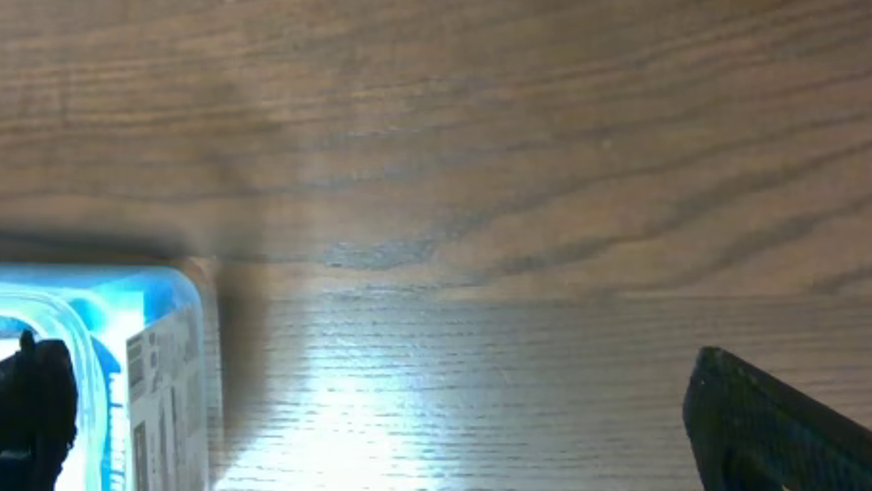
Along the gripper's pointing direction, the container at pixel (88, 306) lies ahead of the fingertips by 10.7 cm.
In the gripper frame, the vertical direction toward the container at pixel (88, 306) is down.
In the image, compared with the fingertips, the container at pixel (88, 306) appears higher.
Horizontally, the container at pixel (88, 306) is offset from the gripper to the left.
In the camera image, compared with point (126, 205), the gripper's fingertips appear lower.
